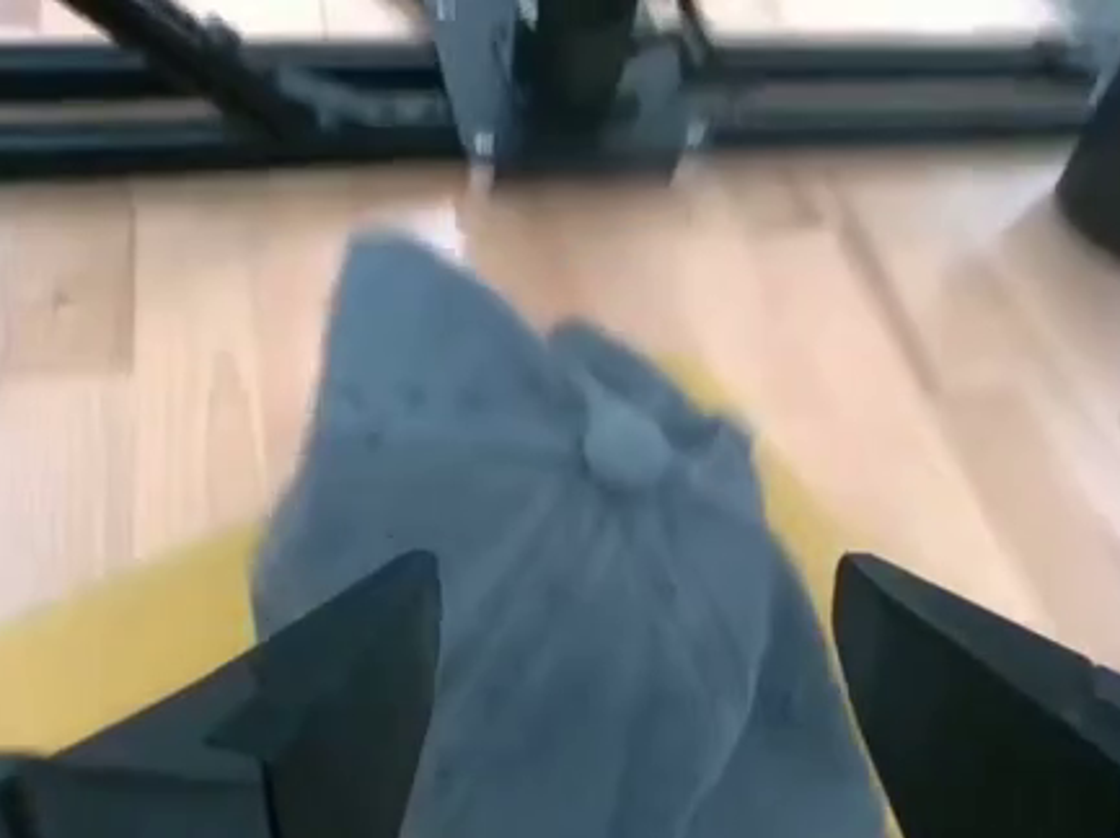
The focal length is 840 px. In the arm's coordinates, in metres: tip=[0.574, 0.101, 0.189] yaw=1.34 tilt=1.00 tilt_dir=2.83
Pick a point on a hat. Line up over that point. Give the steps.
Hat: pixel (585, 596)
Where the gripper would land: (590, 721)
Error right in the picture ≈ -0.001 m
Error up in the picture ≈ 0.019 m
Picture right, in the arm's axes = (cos(yaw), sin(yaw)) = (cos(1.34), sin(1.34)) = (0.229, 0.973)
Picture up, in the arm's axes = (-sin(yaw), cos(yaw)) = (-0.973, 0.229)
Move = error right * picture right + error up * picture up = -0.001 * (0.229, 0.973) + 0.019 * (-0.973, 0.229) = (-0.019, 0.003) m
Goal = tip + move = (0.574, 0.101) + (-0.019, 0.003) = (0.555, 0.104) m
Distance to move = sqrt((-0.019)^2 + 0.003^2) = 0.019 m
Already lined up (within 0.02 m)? 0.019 < 0.02, so yes
